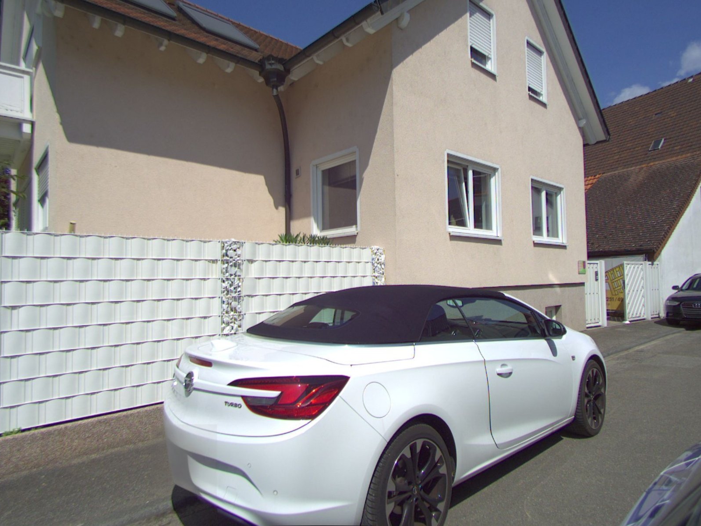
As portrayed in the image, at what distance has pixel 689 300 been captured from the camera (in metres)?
12.3

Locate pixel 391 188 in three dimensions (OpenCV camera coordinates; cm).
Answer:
(62, -109, 666)

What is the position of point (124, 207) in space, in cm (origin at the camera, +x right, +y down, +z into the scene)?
(-348, -83, 649)

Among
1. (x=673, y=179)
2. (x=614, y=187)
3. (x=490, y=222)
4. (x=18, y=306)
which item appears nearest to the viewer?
(x=18, y=306)

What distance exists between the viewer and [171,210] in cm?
700

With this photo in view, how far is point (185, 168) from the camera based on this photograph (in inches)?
282

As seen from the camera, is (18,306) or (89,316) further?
(89,316)

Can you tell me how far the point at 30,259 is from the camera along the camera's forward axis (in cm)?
360

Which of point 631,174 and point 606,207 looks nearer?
point 606,207

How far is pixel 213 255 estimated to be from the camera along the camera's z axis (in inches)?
188

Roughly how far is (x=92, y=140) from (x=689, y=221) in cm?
1865

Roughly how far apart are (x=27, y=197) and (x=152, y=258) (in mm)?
1993

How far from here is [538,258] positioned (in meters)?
9.79

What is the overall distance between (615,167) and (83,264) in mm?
24005

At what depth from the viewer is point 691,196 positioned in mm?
16138

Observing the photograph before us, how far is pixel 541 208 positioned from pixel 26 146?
35.8ft

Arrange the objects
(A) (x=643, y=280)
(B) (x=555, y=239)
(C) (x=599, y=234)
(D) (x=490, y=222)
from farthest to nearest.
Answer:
(C) (x=599, y=234) → (A) (x=643, y=280) → (B) (x=555, y=239) → (D) (x=490, y=222)

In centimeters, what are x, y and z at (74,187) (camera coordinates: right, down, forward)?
(-398, -105, 604)

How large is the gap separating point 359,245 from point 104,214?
394 cm

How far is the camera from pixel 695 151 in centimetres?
1885

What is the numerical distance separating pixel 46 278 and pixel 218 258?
1.65 metres

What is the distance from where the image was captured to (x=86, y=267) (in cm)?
389

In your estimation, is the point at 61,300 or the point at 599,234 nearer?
the point at 61,300
